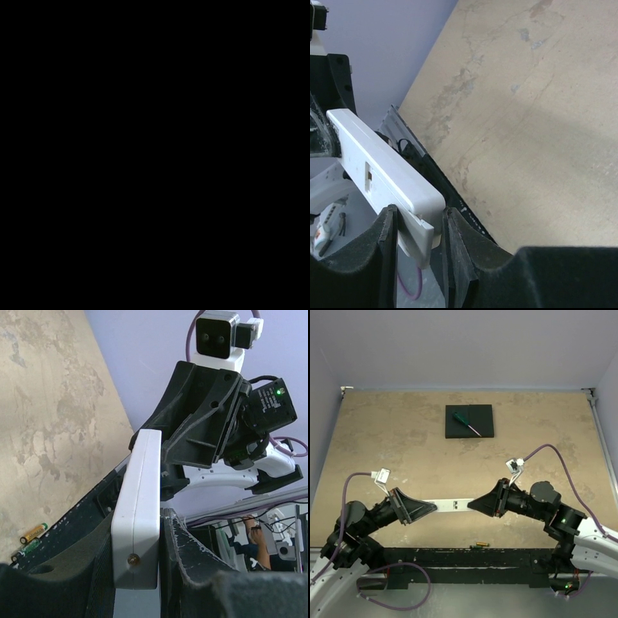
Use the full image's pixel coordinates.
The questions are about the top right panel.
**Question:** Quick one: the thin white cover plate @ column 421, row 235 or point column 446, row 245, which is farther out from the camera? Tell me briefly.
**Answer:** The more distant is the thin white cover plate @ column 421, row 235.

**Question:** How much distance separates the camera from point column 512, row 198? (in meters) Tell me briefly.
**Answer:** The camera is 0.370 m from point column 512, row 198.

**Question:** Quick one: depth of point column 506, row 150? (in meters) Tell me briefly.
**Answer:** Somewhere near 0.404 m.

